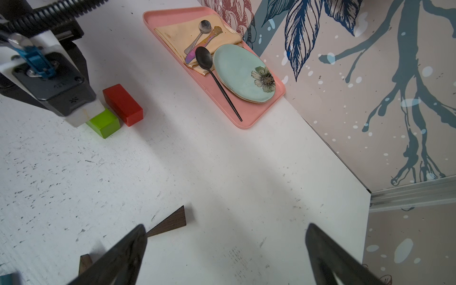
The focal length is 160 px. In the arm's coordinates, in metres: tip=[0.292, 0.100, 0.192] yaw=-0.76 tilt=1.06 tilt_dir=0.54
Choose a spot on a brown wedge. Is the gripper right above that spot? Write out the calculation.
Brown wedge: pixel (172, 221)
Going straight down, the gripper lands at: (174, 237)
Gap right in the image ≈ -0.011 m
Gap up in the image ≈ 0.019 m
Image right, in the arm's axes = (cos(yaw), sin(yaw)) = (cos(-0.76), sin(-0.76)) = (0.725, -0.689)
Image up, in the arm's axes = (-sin(yaw), cos(yaw)) = (0.689, 0.725)
Move = gap right × image right + gap up × image up = -0.011 × (0.725, -0.689) + 0.019 × (0.689, 0.725) = (0.005, 0.021) m
Target = tip + move = (0.292, 0.100) + (0.005, 0.021) = (0.297, 0.121) m
Length of the move = √(0.005² + 0.021²) = 0.022 m
Lined up (within 0.02 m)? 0.022 ≥ 0.02, so no
